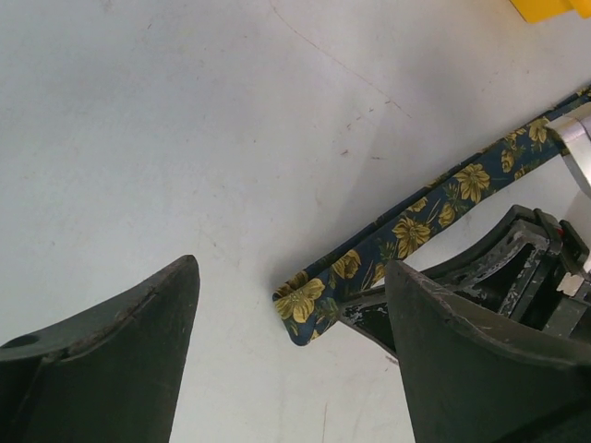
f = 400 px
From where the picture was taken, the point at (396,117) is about 32.5 centimeters away.
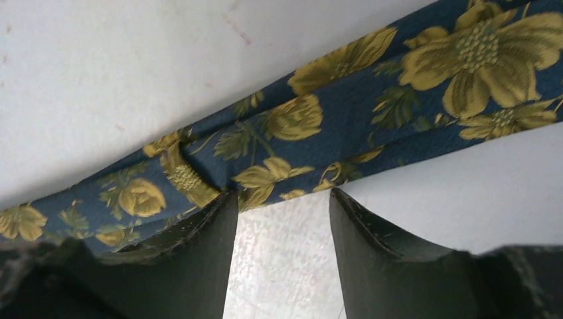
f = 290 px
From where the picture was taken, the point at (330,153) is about 12.5 centimeters away.
